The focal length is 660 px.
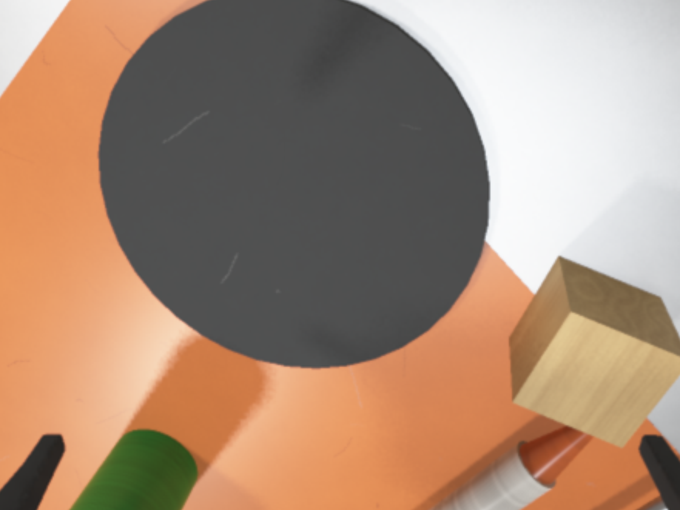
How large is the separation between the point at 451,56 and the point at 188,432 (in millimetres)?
145

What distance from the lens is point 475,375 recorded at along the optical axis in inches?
7.36

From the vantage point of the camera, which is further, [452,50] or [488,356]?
[488,356]

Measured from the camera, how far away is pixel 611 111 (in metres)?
0.149

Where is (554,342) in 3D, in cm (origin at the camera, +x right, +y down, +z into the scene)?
(4.7, 1.9, 14.6)

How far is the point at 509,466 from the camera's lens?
0.186 metres

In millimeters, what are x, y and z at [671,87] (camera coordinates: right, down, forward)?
(72, -37, 145)

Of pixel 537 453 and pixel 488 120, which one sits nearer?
pixel 488 120

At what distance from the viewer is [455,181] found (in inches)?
6.25

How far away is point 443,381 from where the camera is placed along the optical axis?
0.190 metres

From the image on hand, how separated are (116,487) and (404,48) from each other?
15.1 cm

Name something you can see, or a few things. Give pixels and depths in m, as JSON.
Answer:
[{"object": "cube", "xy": [594, 352], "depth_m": 0.145}, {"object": "coaster", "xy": [295, 177], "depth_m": 0.167}]

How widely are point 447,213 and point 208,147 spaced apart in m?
0.062

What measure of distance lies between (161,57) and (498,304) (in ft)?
0.347

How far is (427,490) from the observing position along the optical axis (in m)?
0.210

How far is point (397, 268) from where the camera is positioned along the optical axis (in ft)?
0.566

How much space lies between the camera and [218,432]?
216 mm
